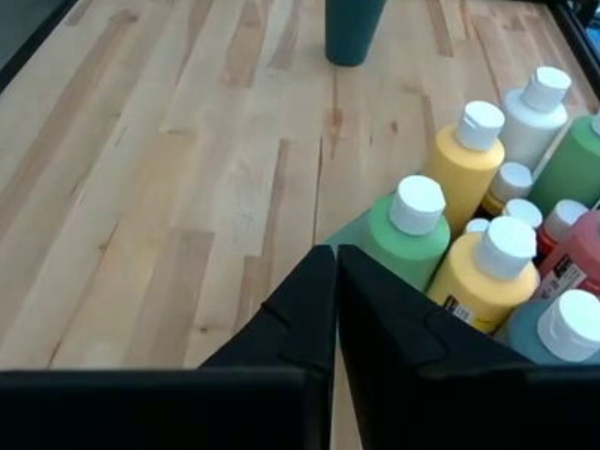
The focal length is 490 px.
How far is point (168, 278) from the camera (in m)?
0.403
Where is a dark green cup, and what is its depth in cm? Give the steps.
Position in the image: (353, 8)
Endpoints: (326, 14), (382, 13)
Size in the image = sqrt((382 - 326)^2 + (14 - 13)^2) = 56 px
Actual size ≈ 6.6 cm
Depth = focal length * actual size / size in the image = 490 * 6.6 / 56 = 57.8 cm
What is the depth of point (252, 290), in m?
0.402
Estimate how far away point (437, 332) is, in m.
0.067
